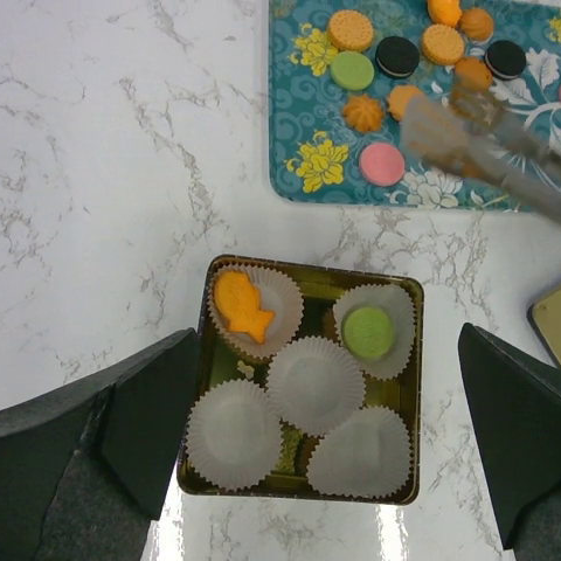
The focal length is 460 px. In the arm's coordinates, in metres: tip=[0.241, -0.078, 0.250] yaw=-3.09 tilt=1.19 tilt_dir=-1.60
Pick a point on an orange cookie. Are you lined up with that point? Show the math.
Orange cookie: at (350, 28)
Going straight down, the gripper lands at: (279, 387)
Gap right in the image ≈ 0.062 m
Gap up in the image ≈ 0.361 m
Image right, in the arm's axes = (cos(yaw), sin(yaw)) = (cos(-3.09), sin(-3.09)) = (-0.999, -0.052)
Image up, in the arm's axes = (-sin(yaw), cos(yaw)) = (0.052, -0.999)
Move = gap right × image right + gap up × image up = 0.062 × (-0.999, -0.052) + 0.361 × (0.052, -0.999) = (-0.043, -0.364) m
New position = tip + move = (0.241, -0.078) + (-0.043, -0.364) = (0.198, -0.442) m
Length of the move = √((-0.043)² + (-0.364)²) = 0.367 m
Lined up (within 0.02 m)? 0.367 ≥ 0.02, so no
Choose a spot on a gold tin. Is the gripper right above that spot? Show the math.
Gold tin: at (323, 285)
Going straight down, the gripper lands at: (279, 387)
Gap right in the image ≈ 0.033 m
Gap up in the image ≈ 0.083 m
Image right, in the arm's axes = (cos(yaw), sin(yaw)) = (cos(-3.09), sin(-3.09)) = (-0.999, -0.052)
Image up, in the arm's axes = (-sin(yaw), cos(yaw)) = (0.052, -0.999)
Move = gap right × image right + gap up × image up = 0.033 × (-0.999, -0.052) + 0.083 × (0.052, -0.999) = (-0.029, -0.085) m
New position = tip + move = (0.241, -0.078) + (-0.029, -0.085) = (0.212, -0.163) m
Length of the move = √((-0.029)² + (-0.085)²) = 0.090 m
Lined up (within 0.02 m)? 0.090 ≥ 0.02, so no
